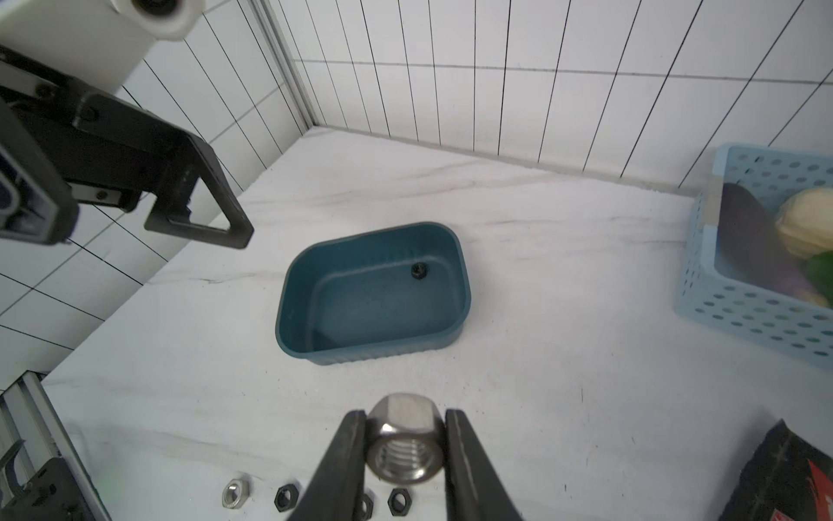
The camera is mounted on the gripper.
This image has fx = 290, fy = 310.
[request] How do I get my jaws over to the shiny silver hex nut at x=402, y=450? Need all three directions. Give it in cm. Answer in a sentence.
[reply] The TCP reaches the shiny silver hex nut at x=402, y=450 after a tool-frame translation of 0.1 centimetres to the left, 0.2 centimetres down and 0.6 centimetres back.
